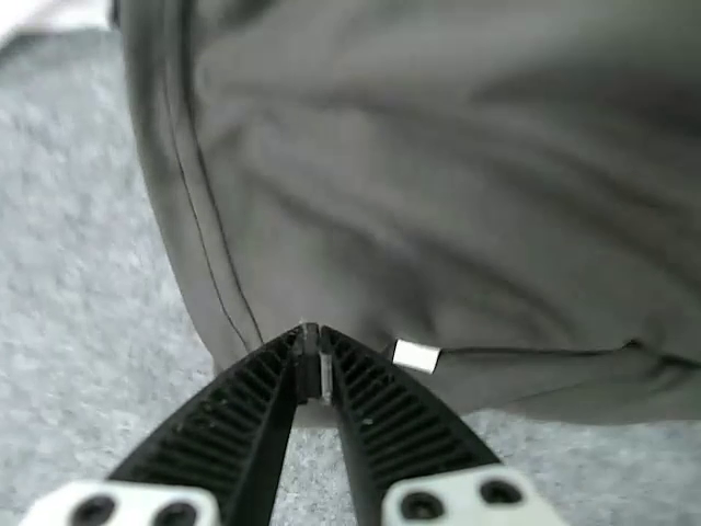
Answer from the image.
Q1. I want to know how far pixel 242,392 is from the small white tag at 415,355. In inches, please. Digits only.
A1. 2.9

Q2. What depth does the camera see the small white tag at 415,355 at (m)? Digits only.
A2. 0.159

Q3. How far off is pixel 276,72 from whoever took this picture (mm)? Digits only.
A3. 151

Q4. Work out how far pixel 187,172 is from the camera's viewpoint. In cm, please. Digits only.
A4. 15.6

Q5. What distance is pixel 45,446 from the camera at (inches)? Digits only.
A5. 7.4

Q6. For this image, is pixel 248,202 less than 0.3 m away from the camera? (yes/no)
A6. yes

